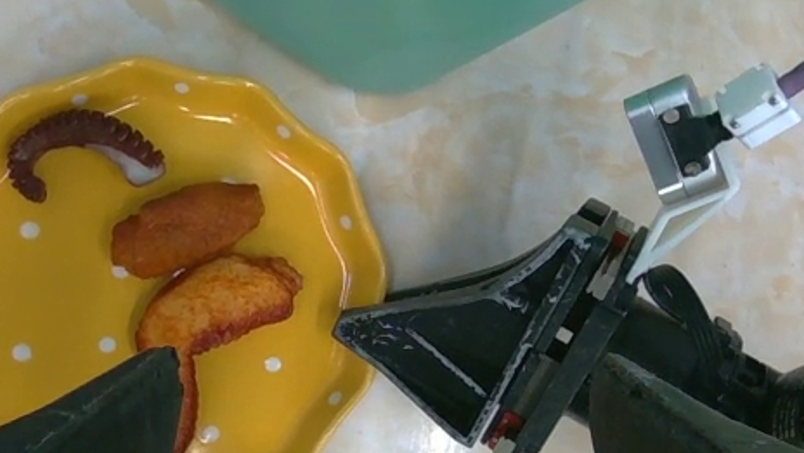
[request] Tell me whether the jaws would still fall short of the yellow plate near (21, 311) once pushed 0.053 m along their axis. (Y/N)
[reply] Y
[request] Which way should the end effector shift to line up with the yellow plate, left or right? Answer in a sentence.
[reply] Measured against the claw, the yellow plate lies left.
